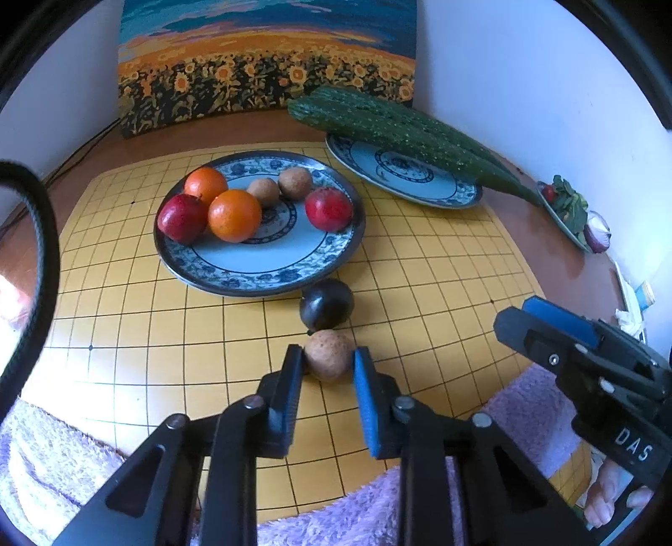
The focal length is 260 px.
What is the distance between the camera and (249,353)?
0.126m

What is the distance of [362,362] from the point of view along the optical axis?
0.339 ft

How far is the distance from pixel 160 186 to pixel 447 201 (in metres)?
0.268

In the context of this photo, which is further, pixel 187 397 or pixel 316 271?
pixel 316 271

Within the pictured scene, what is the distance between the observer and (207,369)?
11.7cm

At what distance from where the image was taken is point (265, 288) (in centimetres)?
13.4

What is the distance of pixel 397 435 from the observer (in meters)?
0.067

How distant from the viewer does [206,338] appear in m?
0.126

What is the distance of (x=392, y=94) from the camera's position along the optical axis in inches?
13.60

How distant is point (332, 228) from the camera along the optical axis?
16.1 cm

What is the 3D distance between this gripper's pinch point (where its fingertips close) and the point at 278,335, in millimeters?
26

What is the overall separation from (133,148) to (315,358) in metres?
0.347

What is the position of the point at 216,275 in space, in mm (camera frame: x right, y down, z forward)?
(-63, -6, 140)

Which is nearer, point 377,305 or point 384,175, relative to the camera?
point 377,305

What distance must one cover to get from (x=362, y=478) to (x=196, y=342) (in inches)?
4.35

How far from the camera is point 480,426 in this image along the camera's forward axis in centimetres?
5.9

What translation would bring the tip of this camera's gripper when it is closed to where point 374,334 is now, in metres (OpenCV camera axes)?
(0.028, -0.007, 0.011)

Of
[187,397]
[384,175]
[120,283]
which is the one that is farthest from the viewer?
[384,175]

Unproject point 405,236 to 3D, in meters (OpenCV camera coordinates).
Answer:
(0.062, -0.039, 0.189)

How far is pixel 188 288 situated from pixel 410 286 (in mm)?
141

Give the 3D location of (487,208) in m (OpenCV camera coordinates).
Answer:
(0.185, -0.088, 0.241)

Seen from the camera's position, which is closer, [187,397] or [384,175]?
[187,397]

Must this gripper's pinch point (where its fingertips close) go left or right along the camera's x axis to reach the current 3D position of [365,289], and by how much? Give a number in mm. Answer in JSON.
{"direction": "right", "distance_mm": 25}

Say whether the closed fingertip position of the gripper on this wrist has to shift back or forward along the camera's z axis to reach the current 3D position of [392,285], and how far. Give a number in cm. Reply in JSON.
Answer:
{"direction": "forward", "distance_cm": 3.2}

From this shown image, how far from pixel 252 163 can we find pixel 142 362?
0.178 meters

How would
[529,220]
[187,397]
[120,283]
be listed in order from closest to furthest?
[187,397] < [120,283] < [529,220]

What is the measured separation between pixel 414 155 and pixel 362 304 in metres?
0.166
